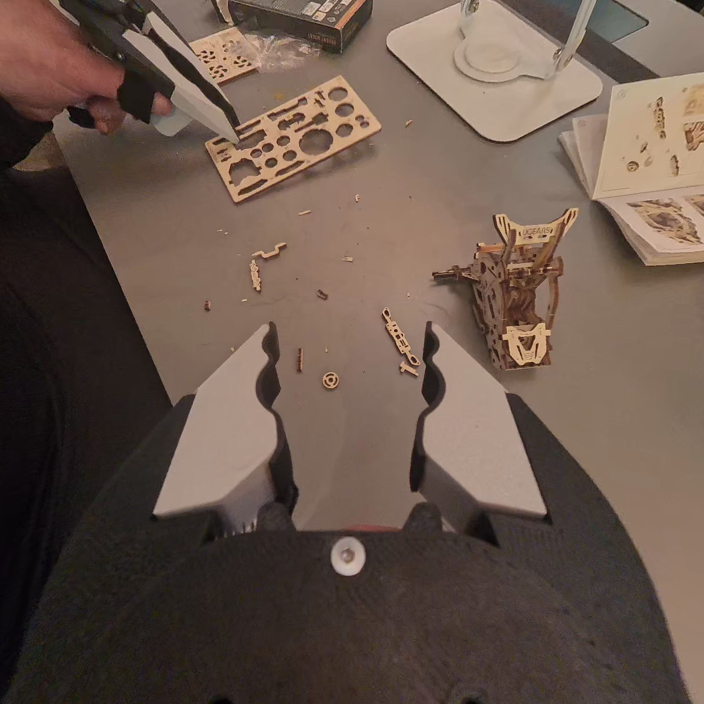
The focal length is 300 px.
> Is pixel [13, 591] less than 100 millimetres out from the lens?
No.
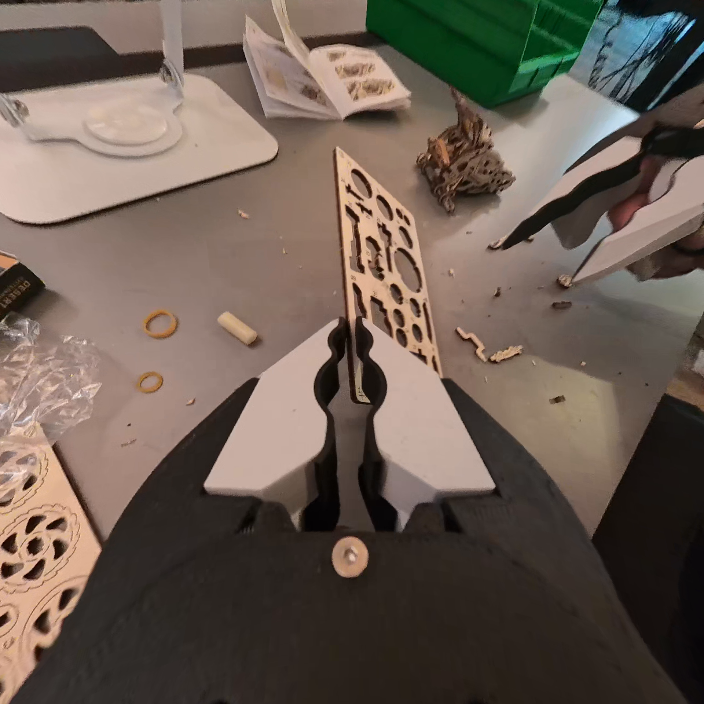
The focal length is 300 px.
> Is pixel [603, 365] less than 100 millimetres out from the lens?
No.
